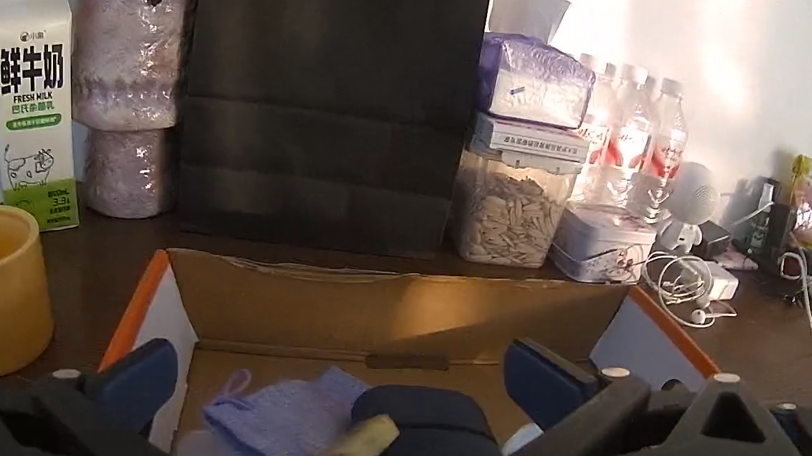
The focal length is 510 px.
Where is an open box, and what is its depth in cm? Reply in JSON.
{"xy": [400, 301], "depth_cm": 31.9}
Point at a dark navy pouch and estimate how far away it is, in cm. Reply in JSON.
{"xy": [428, 418], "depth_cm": 23.0}
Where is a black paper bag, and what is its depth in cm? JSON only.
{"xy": [339, 75], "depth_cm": 43.8}
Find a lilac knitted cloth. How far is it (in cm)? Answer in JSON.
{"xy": [284, 422], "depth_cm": 19.6}
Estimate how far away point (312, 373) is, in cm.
31.5
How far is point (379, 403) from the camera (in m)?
0.250
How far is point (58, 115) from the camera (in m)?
0.397
